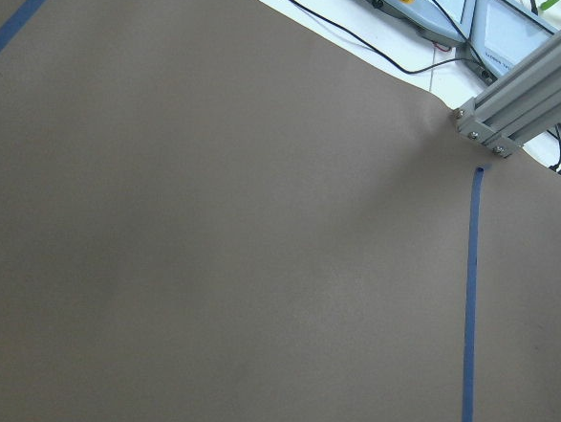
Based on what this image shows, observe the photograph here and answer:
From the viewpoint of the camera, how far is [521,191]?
45.6 centimetres

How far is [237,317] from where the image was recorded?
0.285 metres

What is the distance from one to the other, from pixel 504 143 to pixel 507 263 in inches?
4.78

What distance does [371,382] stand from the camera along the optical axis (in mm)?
303

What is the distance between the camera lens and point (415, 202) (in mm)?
391

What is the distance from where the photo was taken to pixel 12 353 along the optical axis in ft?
0.757

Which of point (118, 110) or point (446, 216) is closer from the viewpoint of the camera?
point (118, 110)

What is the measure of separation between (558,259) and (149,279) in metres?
0.393

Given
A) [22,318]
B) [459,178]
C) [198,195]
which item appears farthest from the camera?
[459,178]

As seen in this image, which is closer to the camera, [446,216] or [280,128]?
[280,128]

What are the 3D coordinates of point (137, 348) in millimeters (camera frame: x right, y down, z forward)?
(-82, 79, 254)

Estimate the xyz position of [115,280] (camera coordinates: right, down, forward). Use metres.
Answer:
(-0.098, 0.042, 0.266)

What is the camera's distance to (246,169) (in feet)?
1.098

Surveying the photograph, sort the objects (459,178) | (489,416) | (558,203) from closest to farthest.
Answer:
1. (489,416)
2. (459,178)
3. (558,203)

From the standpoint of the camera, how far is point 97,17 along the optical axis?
0.336 metres

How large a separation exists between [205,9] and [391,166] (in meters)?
0.210

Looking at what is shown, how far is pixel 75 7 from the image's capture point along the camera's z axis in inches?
13.09

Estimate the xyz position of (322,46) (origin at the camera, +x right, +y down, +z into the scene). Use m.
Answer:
(0.040, -0.156, 0.426)

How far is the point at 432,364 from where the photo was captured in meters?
0.328

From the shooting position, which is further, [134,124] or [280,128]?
[280,128]

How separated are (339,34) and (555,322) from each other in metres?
0.439

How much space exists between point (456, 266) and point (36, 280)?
0.315m

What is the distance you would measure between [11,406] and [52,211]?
10.8cm
